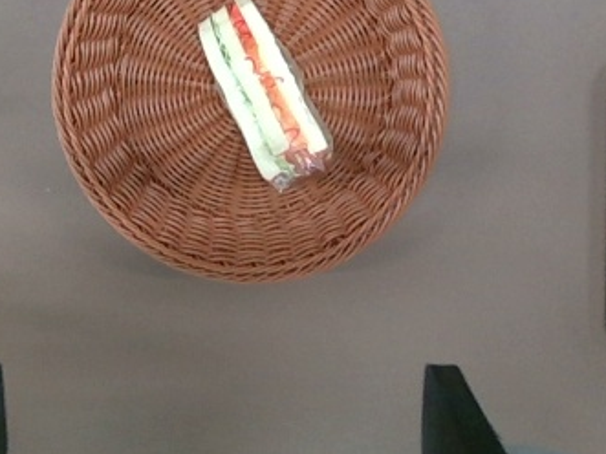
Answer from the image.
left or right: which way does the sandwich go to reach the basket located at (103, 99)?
left
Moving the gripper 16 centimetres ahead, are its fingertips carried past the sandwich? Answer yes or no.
No
